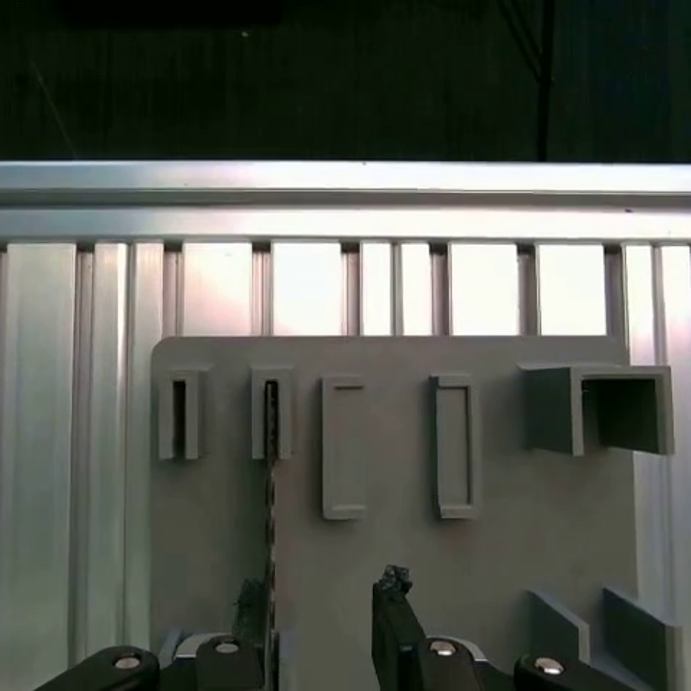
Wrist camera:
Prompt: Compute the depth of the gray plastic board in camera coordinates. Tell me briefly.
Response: 9.6 inches or so.

